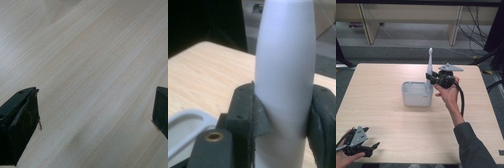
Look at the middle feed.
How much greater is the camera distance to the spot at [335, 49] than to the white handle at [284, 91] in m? The extra depth of the spot at [335, 49] over the white handle at [284, 91] is 1.549 m.
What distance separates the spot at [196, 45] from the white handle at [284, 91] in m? The segment joining the spot at [196, 45] and the white handle at [284, 91] has a length of 0.522 m.
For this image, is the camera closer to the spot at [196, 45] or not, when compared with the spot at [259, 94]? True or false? false
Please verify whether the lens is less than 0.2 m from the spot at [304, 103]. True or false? true
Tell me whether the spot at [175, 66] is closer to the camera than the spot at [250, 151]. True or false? false
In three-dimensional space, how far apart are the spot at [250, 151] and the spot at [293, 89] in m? Going straight from the spot at [250, 151] to the spot at [293, 89] covers 0.028 m.
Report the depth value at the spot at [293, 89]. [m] Looking through the camera, the spot at [293, 89] is about 0.085 m away.
